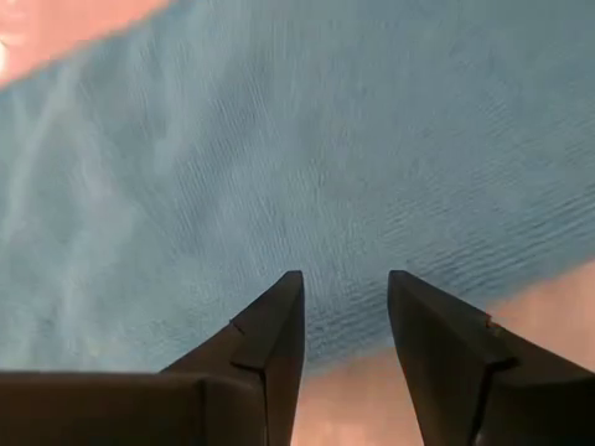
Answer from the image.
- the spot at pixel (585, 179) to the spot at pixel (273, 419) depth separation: 5 cm
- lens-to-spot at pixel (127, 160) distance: 15 cm
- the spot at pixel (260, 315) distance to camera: 8 cm
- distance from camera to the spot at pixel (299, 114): 14 cm
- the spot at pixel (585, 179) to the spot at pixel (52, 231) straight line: 18 cm
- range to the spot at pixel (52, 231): 15 cm
